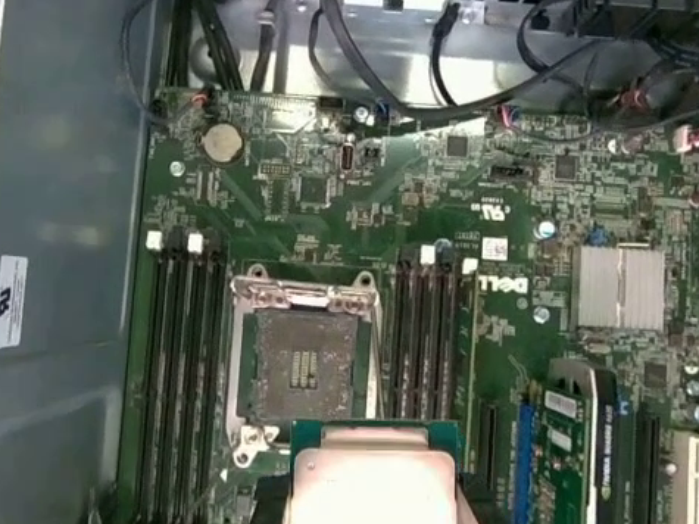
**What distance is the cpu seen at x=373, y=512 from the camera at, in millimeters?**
The cpu seen at x=373, y=512 sits about 147 millimeters away.

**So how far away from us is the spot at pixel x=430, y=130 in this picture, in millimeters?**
It's 310 millimeters away.

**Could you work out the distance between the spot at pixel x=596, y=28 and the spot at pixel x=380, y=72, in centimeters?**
11.3 centimeters or so.

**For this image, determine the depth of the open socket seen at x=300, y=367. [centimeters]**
Approximately 29.6 centimeters.

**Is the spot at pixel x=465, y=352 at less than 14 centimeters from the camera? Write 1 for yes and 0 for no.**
0

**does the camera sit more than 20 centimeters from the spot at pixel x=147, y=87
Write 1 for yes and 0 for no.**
1

